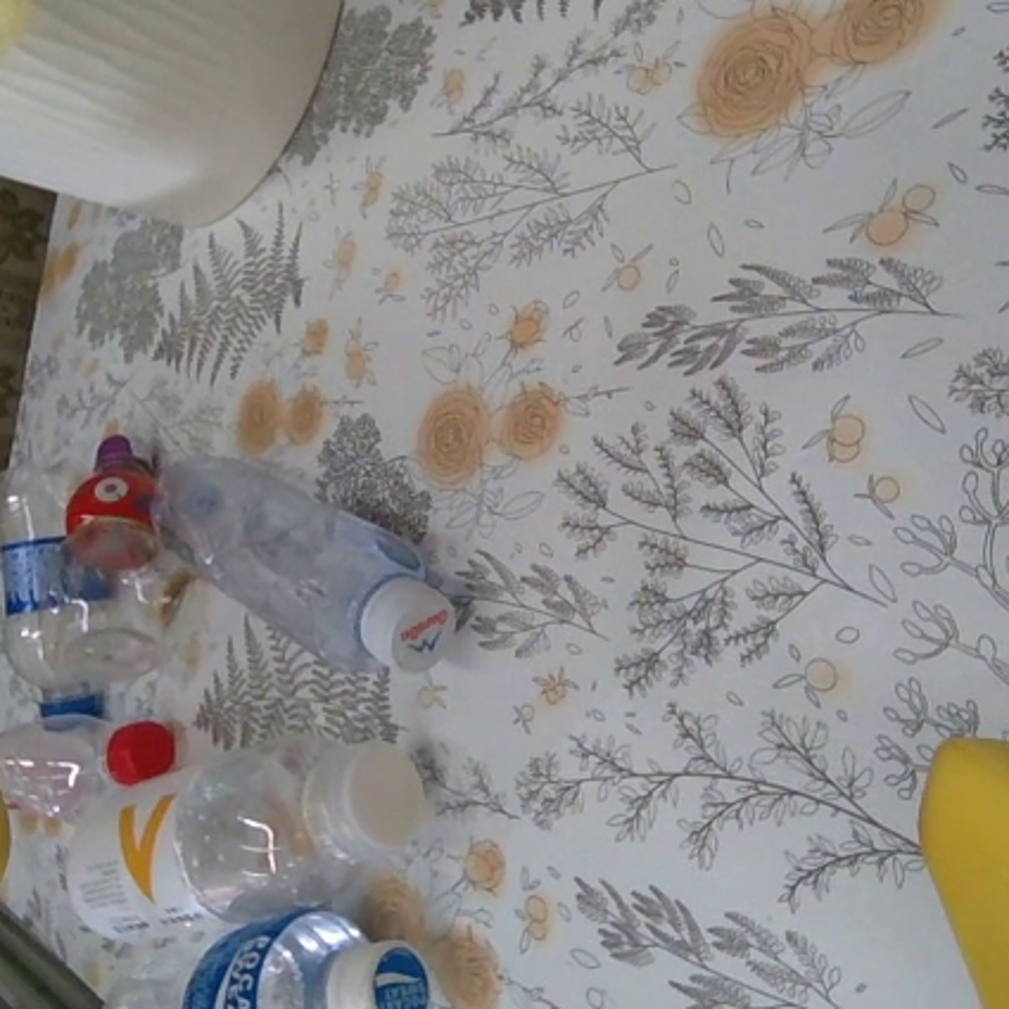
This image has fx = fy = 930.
Quick check: width of the white cap at (x=407, y=616) (inches)? Answer in a sentence.
=> The physical width of the white cap at (x=407, y=616) comes out to 1.2 inches.
